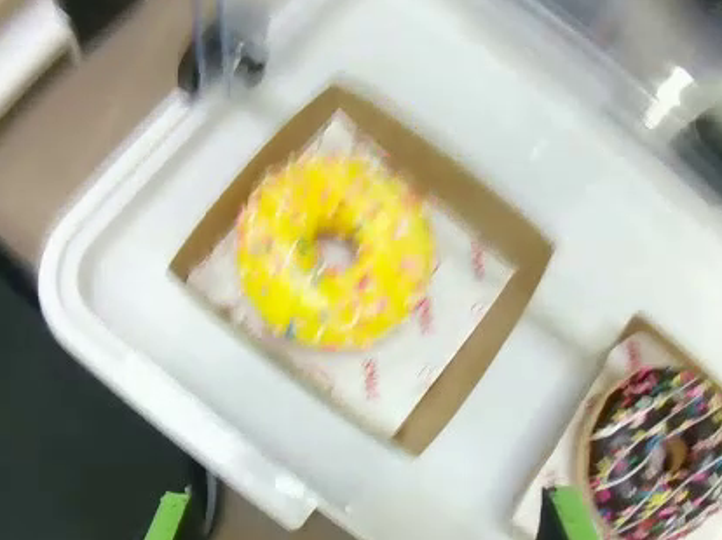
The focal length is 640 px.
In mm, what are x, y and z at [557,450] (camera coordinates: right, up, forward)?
(91, -82, 277)

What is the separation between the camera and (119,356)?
260 mm

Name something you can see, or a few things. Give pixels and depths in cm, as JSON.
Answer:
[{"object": "yellow donut", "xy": [332, 253], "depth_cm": 28.5}]

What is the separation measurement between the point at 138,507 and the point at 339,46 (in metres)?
0.263

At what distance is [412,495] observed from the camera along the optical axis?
27.2 cm

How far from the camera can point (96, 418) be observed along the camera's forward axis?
11.57 inches

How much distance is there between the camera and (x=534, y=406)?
28.8 cm

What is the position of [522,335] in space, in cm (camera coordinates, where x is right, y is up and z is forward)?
(7.8, -3.1, 29.8)

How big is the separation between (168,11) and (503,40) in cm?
19.6

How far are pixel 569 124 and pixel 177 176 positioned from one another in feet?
0.692

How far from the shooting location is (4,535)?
0.276 metres

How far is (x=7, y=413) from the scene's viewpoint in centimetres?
29.4

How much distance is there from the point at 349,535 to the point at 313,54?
247 mm

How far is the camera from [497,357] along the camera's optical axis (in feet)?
0.966

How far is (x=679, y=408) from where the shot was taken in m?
0.273
